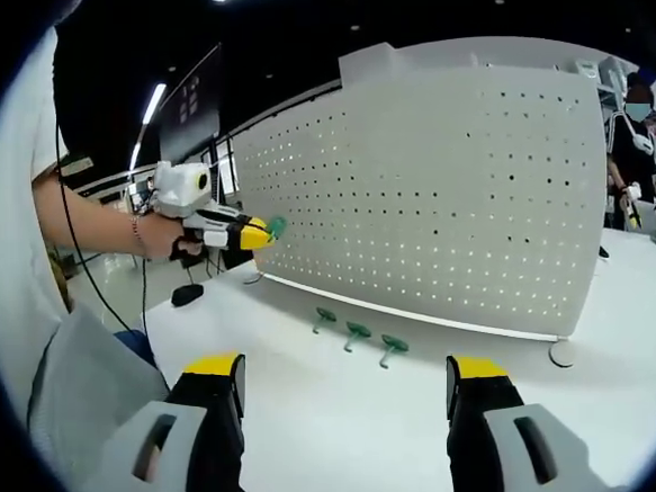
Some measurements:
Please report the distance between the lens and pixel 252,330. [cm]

About 40.1 centimeters

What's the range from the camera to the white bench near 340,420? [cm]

About 21.3 centimeters

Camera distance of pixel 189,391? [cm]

About 6.8 centimeters

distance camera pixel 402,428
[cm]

About 18.8 centimeters

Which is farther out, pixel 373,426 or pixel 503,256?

Pixel 503,256

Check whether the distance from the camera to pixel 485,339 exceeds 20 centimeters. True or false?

True

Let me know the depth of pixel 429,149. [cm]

About 26.9 centimeters

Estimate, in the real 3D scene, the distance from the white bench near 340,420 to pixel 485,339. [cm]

About 23.6 centimeters

